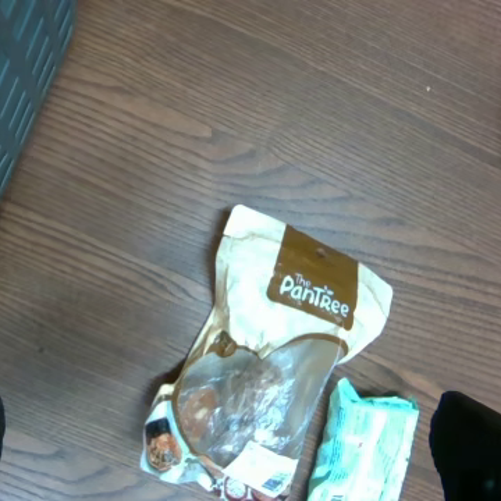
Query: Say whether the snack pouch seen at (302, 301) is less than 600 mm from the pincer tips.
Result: Yes
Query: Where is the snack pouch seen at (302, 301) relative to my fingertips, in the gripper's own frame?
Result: Right by 66 mm, down by 106 mm, forward by 211 mm
